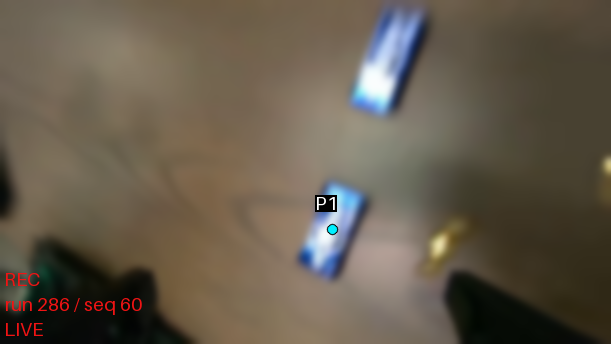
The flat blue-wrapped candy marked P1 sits 0.263 metres from the camera.
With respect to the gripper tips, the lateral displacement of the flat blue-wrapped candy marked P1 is 0.021 metres to the right.
